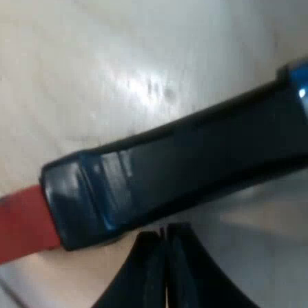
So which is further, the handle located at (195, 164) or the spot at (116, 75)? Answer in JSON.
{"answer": "spot at (116, 75)"}
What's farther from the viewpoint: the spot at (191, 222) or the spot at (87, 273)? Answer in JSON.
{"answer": "spot at (87, 273)"}
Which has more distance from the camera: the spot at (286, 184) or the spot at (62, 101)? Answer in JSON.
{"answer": "spot at (62, 101)"}
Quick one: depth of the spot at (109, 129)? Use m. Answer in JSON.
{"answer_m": 0.134}
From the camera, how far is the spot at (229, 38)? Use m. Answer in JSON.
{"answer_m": 0.112}
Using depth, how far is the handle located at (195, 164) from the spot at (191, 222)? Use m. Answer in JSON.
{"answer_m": 0.034}
